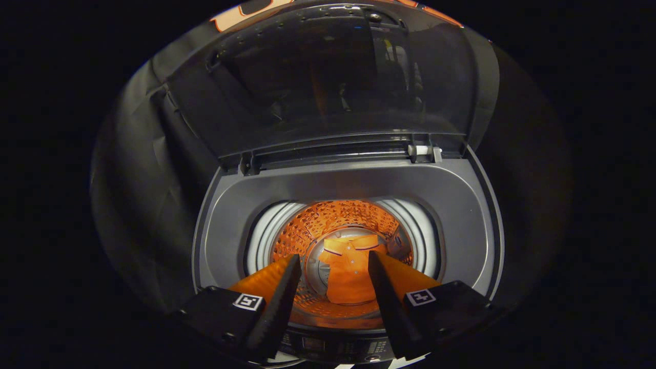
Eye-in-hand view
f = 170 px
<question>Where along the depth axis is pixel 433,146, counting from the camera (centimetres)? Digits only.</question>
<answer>17.3</answer>
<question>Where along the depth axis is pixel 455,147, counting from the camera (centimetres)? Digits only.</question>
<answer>17.0</answer>
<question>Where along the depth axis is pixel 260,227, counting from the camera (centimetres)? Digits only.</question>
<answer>25.3</answer>
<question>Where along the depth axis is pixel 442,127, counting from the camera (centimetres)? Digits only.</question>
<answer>15.5</answer>
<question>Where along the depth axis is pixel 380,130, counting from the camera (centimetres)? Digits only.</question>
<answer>17.5</answer>
